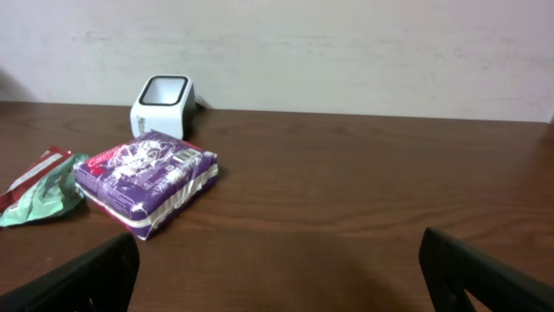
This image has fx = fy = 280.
Question: Numbering the items starting from the image's right edge, which gets number 1, the teal packet at x=50, y=198 or the barcode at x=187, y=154?
Answer: the barcode

Question: Does hugging the left side of the frame give less or more clearance from the barcode than hugging the right side?
Answer: less

Question: Which side should I shove the teal packet at x=50, y=198 from, right or left, so it slides out of the frame across the more distant side edge?
Answer: left

